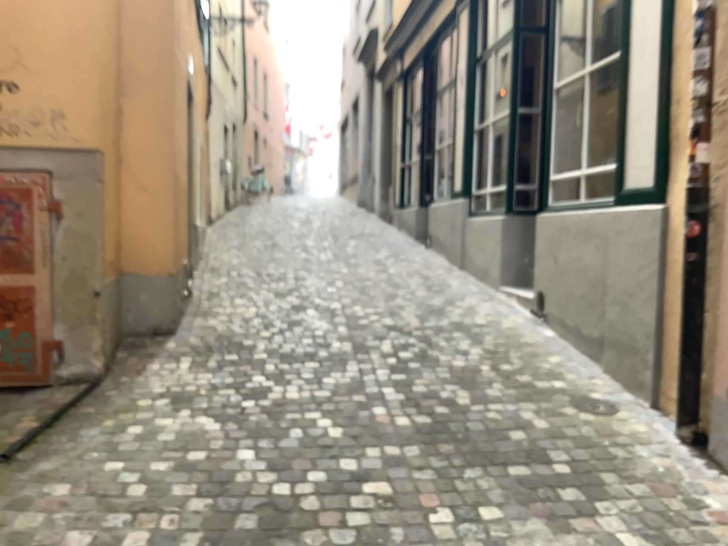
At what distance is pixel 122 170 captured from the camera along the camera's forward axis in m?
4.48

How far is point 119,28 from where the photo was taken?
4.41 meters

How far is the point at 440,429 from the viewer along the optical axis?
319 cm

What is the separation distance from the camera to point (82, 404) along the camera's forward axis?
3.35 metres

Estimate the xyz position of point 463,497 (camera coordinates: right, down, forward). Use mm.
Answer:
(439, 935, 2568)

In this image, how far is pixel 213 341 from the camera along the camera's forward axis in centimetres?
453

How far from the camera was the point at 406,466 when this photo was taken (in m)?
2.81

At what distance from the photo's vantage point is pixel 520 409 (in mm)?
3436

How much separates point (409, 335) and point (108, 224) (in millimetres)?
2274

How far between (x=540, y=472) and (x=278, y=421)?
4.32 feet

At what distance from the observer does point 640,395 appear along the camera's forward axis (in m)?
3.61

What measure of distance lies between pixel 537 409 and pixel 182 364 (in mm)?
2245

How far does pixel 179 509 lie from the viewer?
2.38 m

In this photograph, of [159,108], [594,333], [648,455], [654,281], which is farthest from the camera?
[159,108]

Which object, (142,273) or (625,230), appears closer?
(625,230)

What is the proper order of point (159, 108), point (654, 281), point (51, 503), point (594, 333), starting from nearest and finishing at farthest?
1. point (51, 503)
2. point (654, 281)
3. point (594, 333)
4. point (159, 108)

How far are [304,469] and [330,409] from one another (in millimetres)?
658

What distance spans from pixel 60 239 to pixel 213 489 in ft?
6.54

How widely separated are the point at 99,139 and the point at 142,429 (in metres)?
1.81

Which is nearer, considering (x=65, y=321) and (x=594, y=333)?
(x=65, y=321)

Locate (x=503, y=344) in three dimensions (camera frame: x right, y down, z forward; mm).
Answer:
(1065, 519, 4520)

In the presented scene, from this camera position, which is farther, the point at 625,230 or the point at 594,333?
the point at 594,333

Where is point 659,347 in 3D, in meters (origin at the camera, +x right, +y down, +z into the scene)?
(1.69, 0.41, 3.46)
